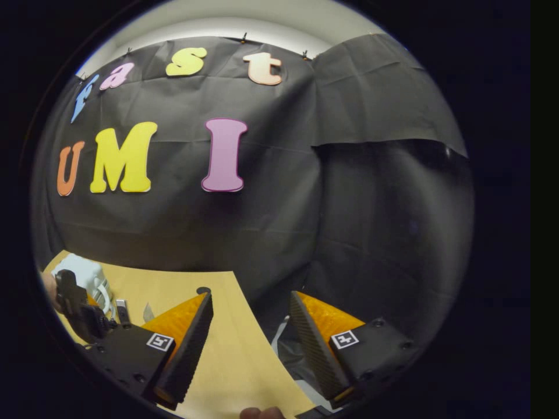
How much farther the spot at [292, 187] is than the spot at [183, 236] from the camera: nineteen centimetres.
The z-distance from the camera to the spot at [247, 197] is seventy-eight centimetres.
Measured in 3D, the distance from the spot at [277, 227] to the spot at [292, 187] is twenty-two centimetres.
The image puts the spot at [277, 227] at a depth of eighty-six centimetres.
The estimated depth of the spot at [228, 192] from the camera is seventy-four centimetres.
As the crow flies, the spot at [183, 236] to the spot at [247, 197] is thirty-two centimetres.
